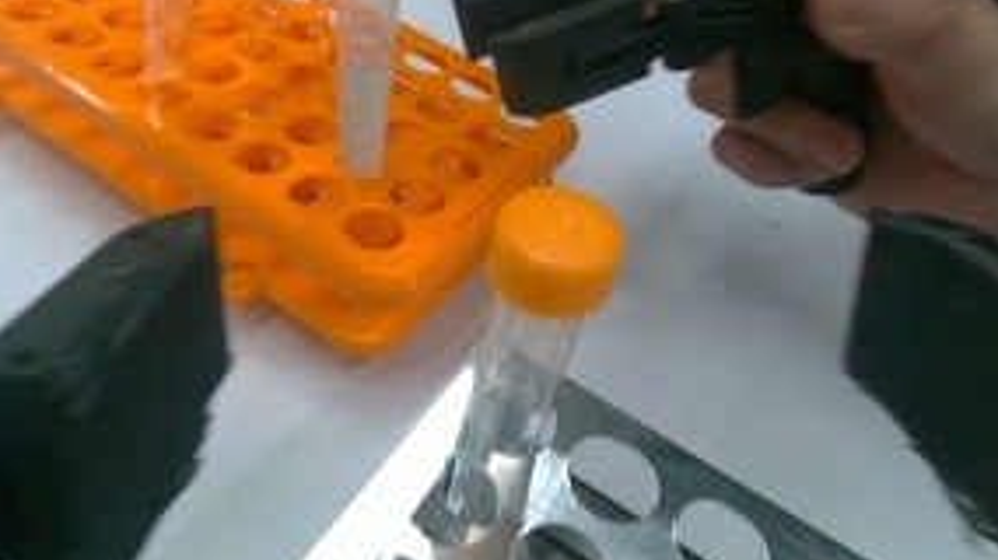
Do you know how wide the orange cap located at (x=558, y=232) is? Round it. About 2 cm, judging by the image.
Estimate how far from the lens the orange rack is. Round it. 22 cm from the camera.
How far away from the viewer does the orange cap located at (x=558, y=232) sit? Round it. I'd estimate 12 cm.
